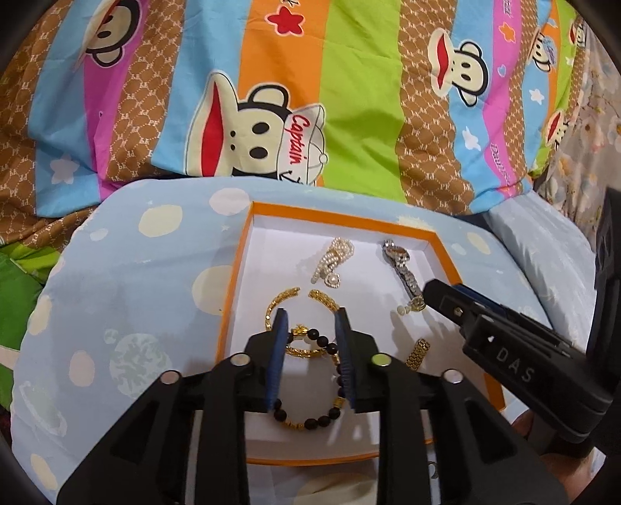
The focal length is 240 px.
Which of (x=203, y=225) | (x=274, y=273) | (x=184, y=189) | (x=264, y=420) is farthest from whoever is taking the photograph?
(x=184, y=189)

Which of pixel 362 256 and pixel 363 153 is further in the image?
pixel 363 153

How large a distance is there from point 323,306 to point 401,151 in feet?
1.060

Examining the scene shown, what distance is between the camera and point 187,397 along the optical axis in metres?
0.062

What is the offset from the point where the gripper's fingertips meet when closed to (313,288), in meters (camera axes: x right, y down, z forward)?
(0.003, -0.005, 0.070)

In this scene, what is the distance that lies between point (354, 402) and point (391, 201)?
1.037 ft

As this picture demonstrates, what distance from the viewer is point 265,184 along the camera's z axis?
11.67 inches

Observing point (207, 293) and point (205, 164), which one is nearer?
point (207, 293)

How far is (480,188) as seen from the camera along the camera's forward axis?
0.362m

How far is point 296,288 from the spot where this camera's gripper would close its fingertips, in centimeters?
6.4

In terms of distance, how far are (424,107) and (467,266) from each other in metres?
0.304

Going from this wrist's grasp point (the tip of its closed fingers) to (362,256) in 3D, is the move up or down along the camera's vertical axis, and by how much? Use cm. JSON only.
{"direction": "up", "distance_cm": 3.0}

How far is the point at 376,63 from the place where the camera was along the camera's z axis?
0.310m

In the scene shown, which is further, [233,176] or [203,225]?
[233,176]

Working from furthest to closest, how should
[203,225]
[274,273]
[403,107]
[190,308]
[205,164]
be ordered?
[403,107]
[205,164]
[203,225]
[274,273]
[190,308]

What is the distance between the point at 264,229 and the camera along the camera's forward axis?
23.5 cm

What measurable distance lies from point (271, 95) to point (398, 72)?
9.43 inches

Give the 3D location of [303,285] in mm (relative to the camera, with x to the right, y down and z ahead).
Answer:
(-6, 28, 200)

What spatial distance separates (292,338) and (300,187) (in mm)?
209

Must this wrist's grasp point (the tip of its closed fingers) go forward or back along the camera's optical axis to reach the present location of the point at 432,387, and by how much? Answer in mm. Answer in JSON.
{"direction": "back", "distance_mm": 66}

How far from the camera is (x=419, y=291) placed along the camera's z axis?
21.2 cm

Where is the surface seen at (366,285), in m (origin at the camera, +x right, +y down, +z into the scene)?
(0.052, 0.031, 0.215)

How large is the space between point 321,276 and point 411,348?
10.1cm

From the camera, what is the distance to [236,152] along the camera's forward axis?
0.298 m

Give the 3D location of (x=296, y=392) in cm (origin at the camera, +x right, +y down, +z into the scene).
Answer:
(-0.9, 9.1, 13.7)

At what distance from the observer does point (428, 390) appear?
0.209 ft

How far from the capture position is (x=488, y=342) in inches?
2.76
